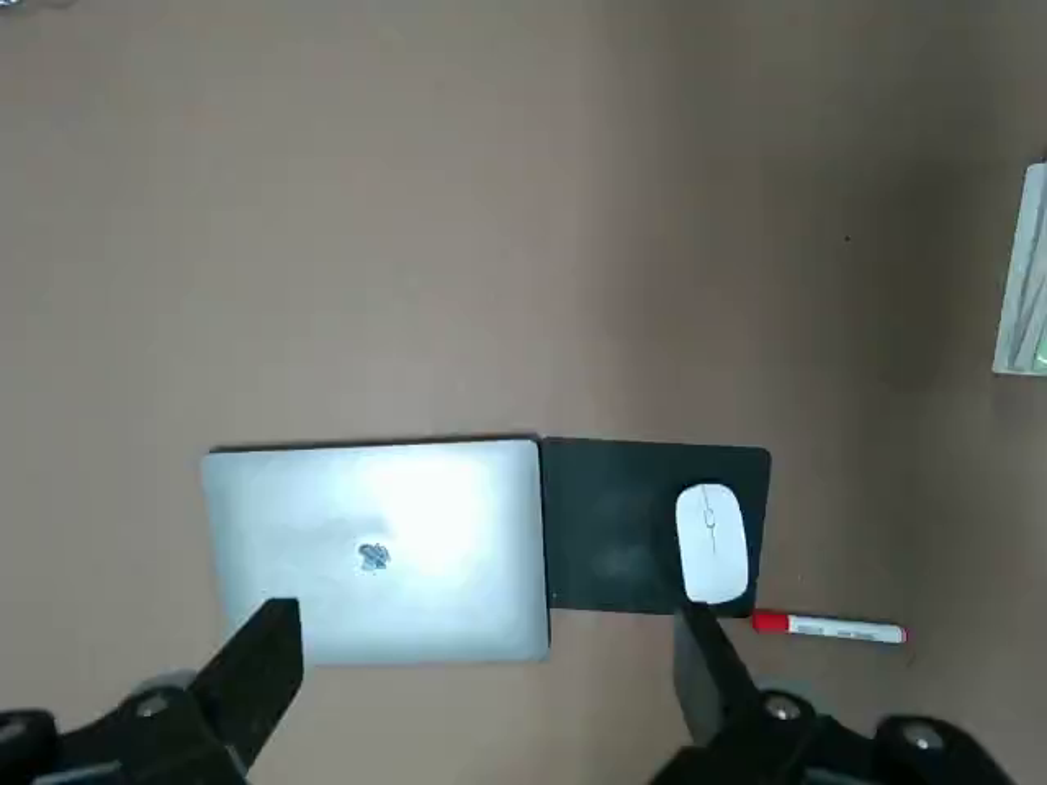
Let's figure out how wide the laptop is.
Approximately 20.8 centimeters.

real length of the laptop?
Approximately 30.2 centimeters.

